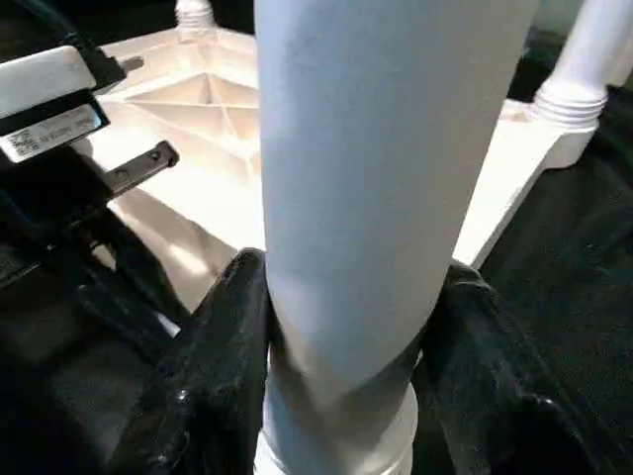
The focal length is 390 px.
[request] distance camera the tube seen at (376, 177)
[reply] 2.0 inches
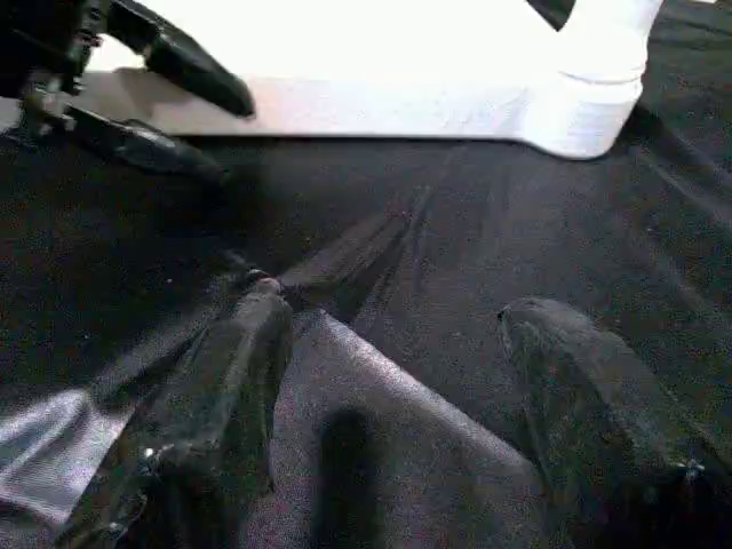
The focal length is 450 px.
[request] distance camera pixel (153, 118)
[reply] 8.6 inches
